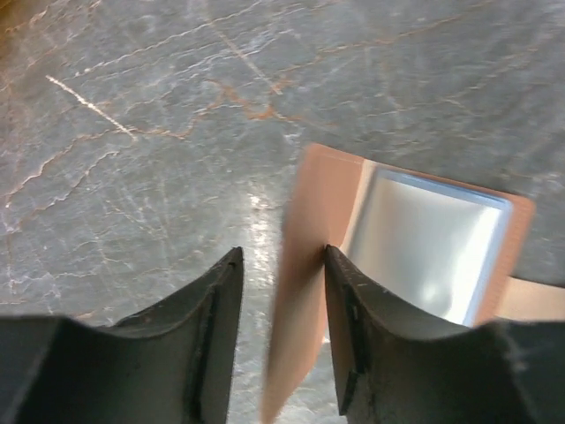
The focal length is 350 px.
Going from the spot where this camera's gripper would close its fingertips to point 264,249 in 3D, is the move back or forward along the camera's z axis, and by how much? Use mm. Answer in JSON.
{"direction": "forward", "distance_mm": 49}

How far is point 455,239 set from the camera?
0.18m

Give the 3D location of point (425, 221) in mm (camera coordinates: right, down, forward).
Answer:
(72, 4, 182)

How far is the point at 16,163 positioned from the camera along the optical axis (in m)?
0.22

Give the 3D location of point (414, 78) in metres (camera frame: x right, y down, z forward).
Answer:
(0.064, -0.068, 0.174)

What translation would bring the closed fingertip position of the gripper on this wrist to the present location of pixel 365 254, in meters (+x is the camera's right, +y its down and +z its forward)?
(0.044, 0.003, 0.040)

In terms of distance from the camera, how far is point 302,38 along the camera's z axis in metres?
0.18

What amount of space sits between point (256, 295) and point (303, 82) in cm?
12.2

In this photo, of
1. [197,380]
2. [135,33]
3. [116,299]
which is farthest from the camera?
[116,299]

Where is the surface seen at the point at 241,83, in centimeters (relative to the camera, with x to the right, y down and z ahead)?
(-2.5, -7.1, 18.9)

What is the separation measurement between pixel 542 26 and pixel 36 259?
315 millimetres

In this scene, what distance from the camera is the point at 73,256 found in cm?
21.9

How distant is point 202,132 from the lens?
0.641 feet

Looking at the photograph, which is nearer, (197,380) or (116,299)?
(197,380)

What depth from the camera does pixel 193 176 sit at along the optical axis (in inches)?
7.85

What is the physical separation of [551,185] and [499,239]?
36mm

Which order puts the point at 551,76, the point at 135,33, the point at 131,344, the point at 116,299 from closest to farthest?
the point at 131,344, the point at 551,76, the point at 135,33, the point at 116,299

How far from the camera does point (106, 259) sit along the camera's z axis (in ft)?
0.71

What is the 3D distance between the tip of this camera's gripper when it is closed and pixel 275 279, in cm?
5.3

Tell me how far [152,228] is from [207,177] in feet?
0.15

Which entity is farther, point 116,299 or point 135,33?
point 116,299

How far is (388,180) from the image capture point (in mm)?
183

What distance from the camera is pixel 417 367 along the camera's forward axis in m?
0.05

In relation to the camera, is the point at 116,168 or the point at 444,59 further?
the point at 116,168

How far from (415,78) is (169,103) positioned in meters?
0.13

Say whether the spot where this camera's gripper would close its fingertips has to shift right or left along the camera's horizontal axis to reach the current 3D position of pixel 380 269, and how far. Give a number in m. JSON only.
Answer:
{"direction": "right", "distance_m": 0.052}

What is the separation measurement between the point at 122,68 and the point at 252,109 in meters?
0.08
